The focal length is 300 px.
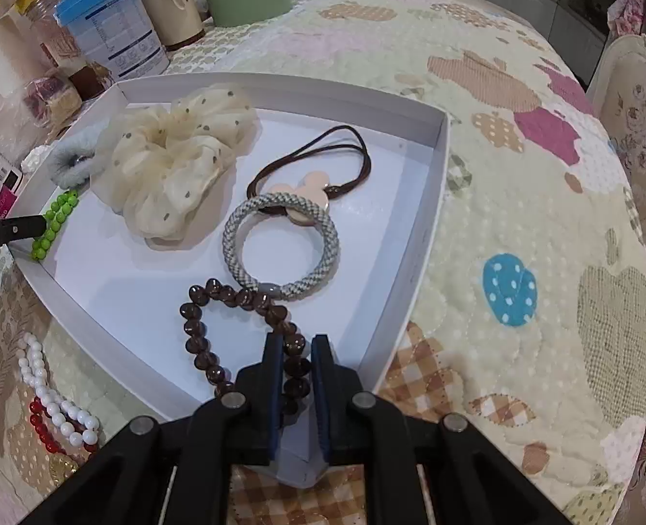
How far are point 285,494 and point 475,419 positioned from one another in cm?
9.7

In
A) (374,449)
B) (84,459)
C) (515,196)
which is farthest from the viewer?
(515,196)

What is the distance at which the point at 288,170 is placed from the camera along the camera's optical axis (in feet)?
0.59

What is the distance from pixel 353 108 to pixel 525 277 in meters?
0.15

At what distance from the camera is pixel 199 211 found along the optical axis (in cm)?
17.2

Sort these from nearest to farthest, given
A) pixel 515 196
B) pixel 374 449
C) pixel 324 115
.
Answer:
pixel 374 449
pixel 515 196
pixel 324 115

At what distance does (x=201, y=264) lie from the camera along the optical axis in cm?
15.6

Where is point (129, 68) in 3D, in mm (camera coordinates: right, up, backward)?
(-228, 241, -246)

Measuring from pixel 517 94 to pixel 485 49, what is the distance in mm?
109

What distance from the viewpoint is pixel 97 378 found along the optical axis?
0.13 m

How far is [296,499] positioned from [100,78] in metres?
0.46

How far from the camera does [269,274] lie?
5.96 inches

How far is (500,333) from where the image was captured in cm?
13.2

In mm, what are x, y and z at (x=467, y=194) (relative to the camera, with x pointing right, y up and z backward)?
(92, 43, -169)

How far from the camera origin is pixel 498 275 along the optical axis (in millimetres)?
145

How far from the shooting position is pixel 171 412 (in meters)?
0.10

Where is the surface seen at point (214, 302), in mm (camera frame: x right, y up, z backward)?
(-56, -21, -146)

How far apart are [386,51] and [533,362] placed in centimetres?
30.8

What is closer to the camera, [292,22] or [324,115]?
[324,115]

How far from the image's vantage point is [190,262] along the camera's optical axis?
0.16 meters

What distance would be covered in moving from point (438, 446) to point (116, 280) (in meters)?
0.19

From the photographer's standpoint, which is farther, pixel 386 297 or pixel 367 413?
pixel 386 297

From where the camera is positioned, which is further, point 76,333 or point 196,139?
point 196,139
